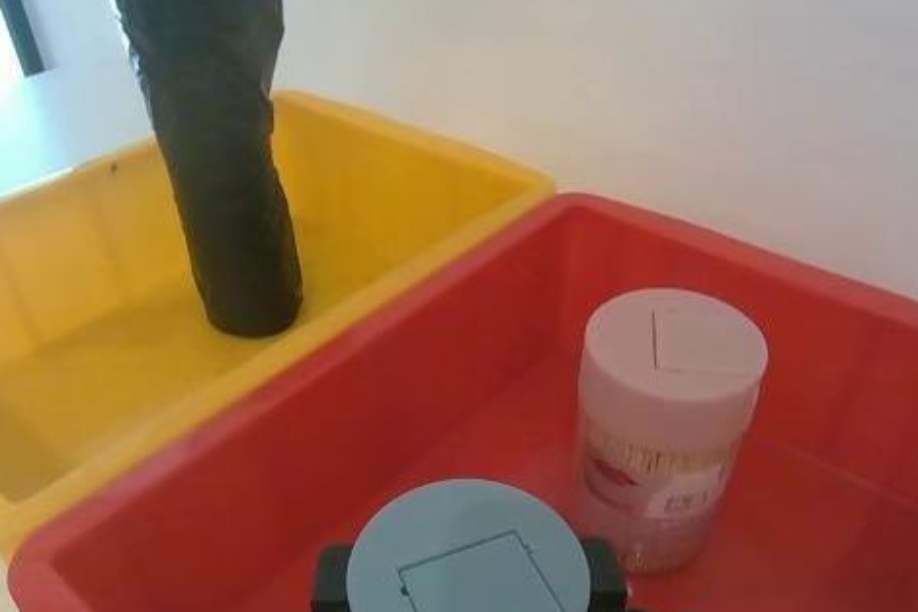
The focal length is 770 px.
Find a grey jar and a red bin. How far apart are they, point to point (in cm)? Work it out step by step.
Grey jar: pixel (465, 589), depth ≈ 15.6 cm
Red bin: pixel (293, 382), depth ≈ 22.6 cm
Difference in the image plane ≈ 6.4 cm
Depth difference = 22.6 - 15.6 = 7.0 cm
Distance = sqrt(difference in the image plane^2 + depth difference^2) = sqrt(6.4^2 + 7.0^2) = 9.5 cm
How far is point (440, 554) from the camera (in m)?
0.161
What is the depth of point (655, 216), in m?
0.292
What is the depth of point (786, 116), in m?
0.307
